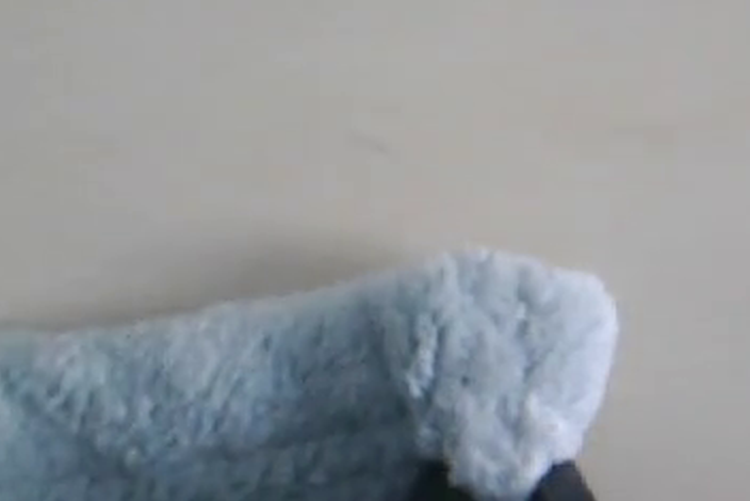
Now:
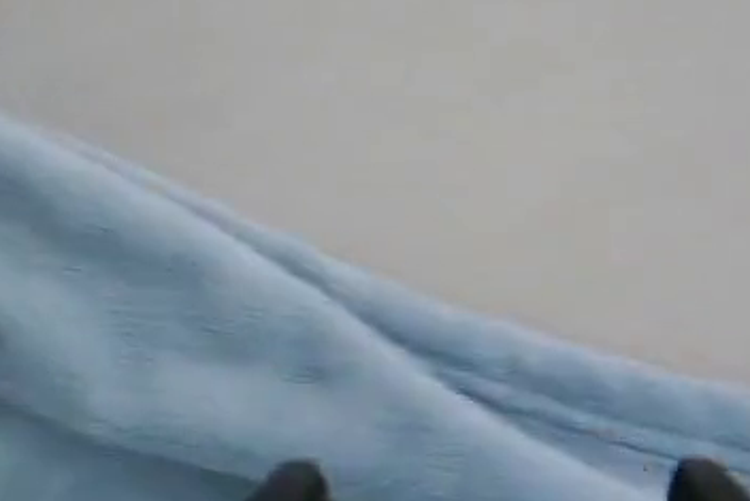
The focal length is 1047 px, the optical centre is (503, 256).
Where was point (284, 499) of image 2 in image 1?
on the gripper
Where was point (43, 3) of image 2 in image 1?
out of view
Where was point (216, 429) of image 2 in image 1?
out of view
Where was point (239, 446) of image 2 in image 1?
out of view
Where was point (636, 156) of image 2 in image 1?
out of view
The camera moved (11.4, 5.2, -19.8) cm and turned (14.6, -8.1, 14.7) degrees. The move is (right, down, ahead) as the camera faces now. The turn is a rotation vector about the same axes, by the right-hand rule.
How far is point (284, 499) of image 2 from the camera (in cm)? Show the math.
Same point in image 1: it moves with the camera, so can't triangulate
Estimated depth ≈ 10.4 cm
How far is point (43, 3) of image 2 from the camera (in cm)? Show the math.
Same point in image 1: out of view, so can't triangulate
Estimated depth ≈ 32.5 cm
